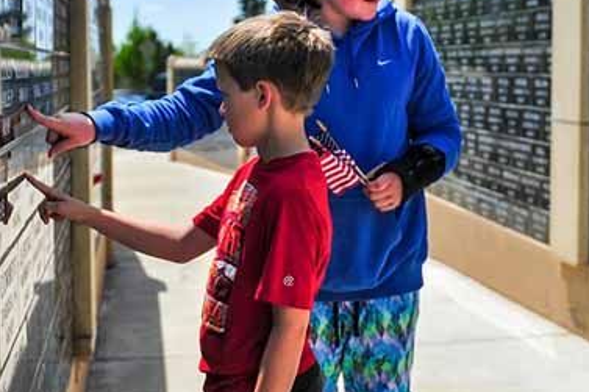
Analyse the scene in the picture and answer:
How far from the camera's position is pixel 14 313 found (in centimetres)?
233

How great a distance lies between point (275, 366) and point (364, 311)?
66 centimetres

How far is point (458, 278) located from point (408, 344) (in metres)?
4.86

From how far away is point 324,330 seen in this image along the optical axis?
2.56 meters

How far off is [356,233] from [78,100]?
2298 mm

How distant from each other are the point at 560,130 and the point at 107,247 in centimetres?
339

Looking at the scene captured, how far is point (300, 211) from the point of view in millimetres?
1970

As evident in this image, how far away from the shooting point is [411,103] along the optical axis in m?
2.69

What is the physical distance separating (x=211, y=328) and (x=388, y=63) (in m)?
0.84

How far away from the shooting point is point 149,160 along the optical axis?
17.6 m

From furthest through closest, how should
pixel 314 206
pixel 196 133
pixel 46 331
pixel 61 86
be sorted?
pixel 61 86
pixel 46 331
pixel 196 133
pixel 314 206

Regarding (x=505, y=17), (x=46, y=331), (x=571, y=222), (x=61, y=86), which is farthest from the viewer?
(x=505, y=17)

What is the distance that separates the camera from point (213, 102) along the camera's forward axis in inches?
97.6

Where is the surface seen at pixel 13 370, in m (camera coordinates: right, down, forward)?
(-0.61, 0.38, 2.23)

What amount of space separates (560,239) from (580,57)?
1028 mm

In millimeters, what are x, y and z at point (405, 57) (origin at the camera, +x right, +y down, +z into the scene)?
(276, -347, 2570)

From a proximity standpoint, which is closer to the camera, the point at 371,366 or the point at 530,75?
the point at 371,366

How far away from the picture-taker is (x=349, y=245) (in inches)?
99.2

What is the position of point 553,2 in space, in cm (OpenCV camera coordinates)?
(150, -112, 598)

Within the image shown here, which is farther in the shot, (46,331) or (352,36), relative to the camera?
(46,331)

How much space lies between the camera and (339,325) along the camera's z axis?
258 cm

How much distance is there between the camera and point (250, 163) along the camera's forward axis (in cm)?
224

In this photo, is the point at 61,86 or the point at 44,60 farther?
the point at 61,86
